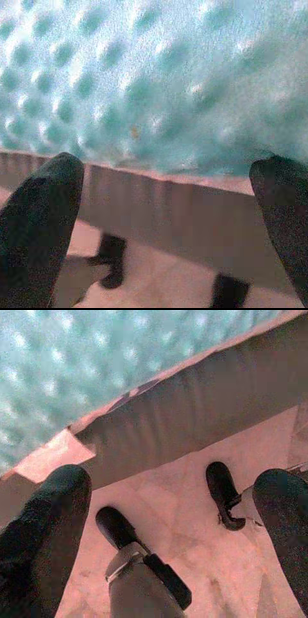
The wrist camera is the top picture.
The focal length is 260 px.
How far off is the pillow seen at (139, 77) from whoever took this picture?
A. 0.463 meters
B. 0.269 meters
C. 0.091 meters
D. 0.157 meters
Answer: C. 0.091 meters
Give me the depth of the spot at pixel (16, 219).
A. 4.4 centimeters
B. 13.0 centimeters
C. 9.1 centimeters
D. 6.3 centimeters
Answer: D. 6.3 centimeters
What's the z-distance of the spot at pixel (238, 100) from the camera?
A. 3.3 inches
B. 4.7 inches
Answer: A. 3.3 inches
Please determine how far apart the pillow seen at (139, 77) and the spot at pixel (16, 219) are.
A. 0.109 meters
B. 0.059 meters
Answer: B. 0.059 meters
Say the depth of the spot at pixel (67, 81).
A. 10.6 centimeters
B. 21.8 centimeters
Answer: A. 10.6 centimeters
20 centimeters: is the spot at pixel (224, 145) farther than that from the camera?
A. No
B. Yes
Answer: A. No
